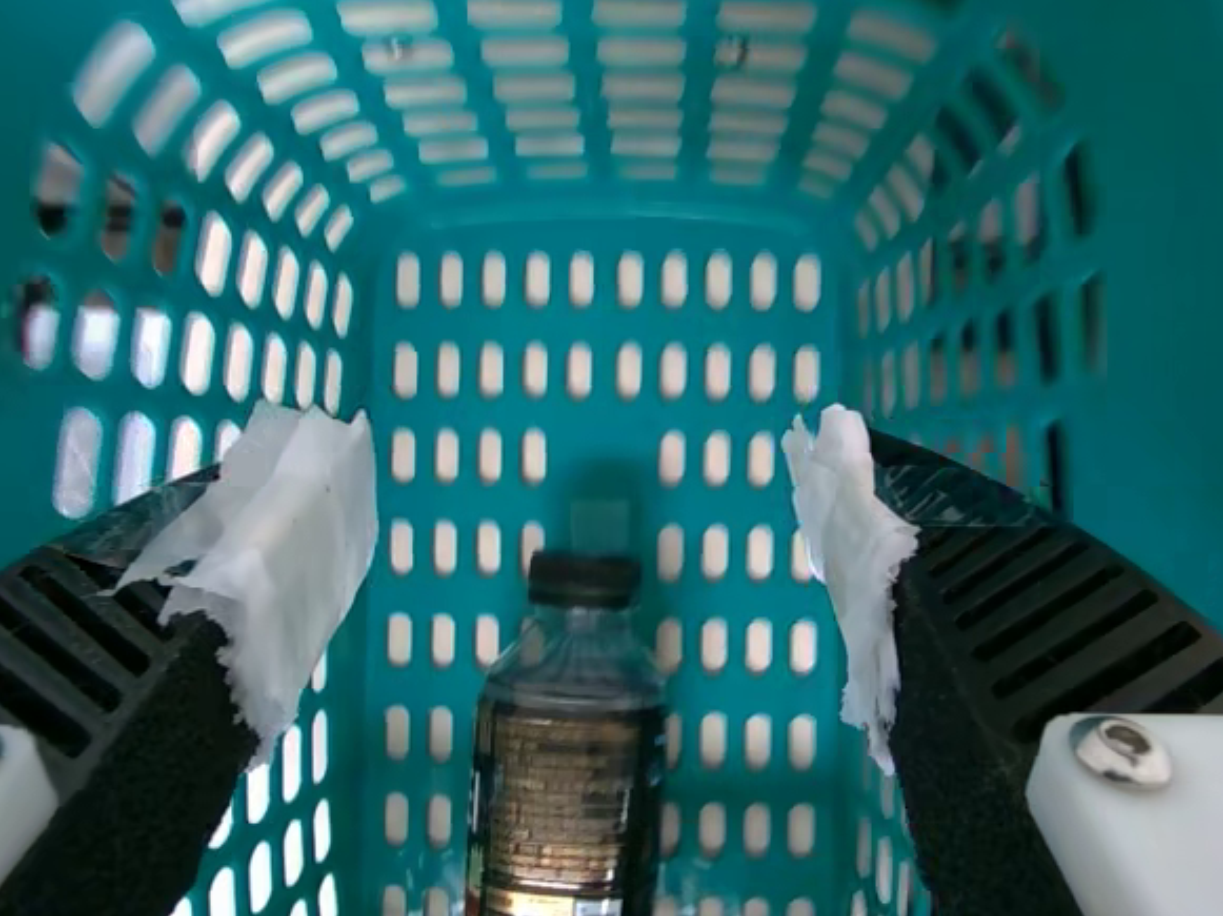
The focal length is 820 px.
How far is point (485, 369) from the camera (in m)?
0.336
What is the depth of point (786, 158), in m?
0.291
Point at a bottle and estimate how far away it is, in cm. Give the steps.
Location: (569, 790)
Edge pixels: (474, 750), (661, 763)
Apparent size = sqrt((661 - 474)**2 + (763 - 750)**2) = 187 px
Physical size ~ 6.2 cm
Depth = focal length * physical size / apparent size = 820 * 6.2 / 187 = 27.2 cm
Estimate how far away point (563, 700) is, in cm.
26.3
